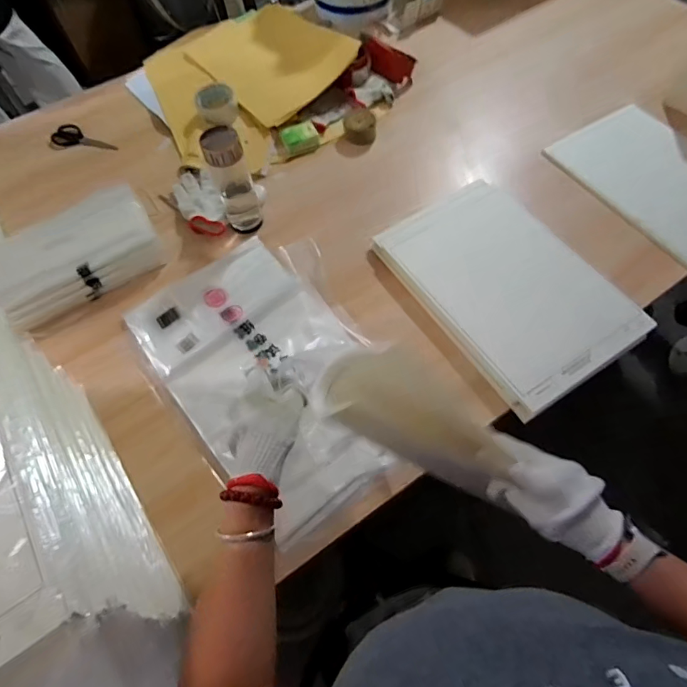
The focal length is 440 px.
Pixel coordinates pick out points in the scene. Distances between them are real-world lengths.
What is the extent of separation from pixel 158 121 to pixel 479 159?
738 mm

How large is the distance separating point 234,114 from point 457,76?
531 mm

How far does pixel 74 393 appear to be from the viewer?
656mm

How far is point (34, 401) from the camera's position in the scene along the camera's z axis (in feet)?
1.632

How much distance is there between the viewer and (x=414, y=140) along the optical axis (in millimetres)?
931

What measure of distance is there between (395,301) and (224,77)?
74.8 cm

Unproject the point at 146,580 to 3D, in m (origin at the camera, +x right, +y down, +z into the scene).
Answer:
(-0.225, 0.272, 0.503)

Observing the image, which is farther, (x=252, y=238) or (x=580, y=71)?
(x=580, y=71)

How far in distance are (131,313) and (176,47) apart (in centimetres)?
82.2

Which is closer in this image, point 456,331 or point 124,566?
point 124,566

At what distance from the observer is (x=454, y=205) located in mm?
741

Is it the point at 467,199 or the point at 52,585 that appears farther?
the point at 467,199

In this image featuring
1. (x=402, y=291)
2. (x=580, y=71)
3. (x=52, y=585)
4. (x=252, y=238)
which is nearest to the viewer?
(x=52, y=585)

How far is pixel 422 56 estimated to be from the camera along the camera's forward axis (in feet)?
3.631

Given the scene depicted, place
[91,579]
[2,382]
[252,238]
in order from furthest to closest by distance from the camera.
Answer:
[252,238], [2,382], [91,579]

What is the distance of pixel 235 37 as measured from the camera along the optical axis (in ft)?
3.695

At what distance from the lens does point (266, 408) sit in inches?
17.23

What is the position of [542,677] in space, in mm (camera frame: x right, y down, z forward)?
(115, 193, 253)

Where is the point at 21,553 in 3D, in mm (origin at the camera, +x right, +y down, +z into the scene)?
(-256, 168, 349)

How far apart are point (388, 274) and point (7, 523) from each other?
2.037 ft

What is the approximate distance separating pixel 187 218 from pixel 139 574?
0.636 metres

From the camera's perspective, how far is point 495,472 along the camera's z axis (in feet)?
1.527

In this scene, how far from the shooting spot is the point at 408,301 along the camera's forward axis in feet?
2.486
